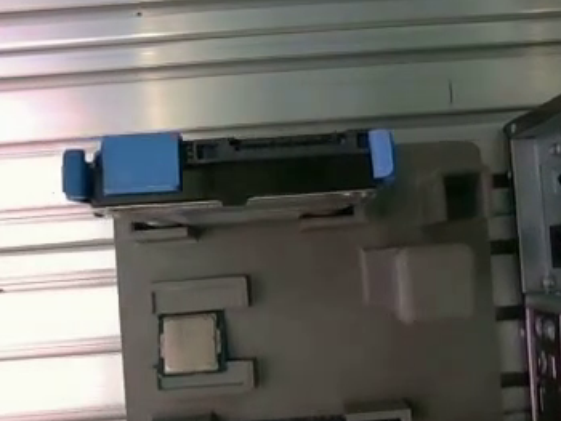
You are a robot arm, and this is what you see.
Can you see whether the small square silver chip at x=189, y=343 or the disk at x=236, y=160 is farther from the camera?
small square silver chip
what is distance of the grey holder at x=303, y=314 to the camera
Answer in millimetres.
368
Quick one: depth of point x=169, y=45 (millimetres)?
386
Is point x=313, y=4 less than 300 millimeters from the camera? True or false?
False.
What's the distance to point x=502, y=420 from the camera position (millimetres)?
369
Say the depth of point x=262, y=40. Answer in millimetres.
387
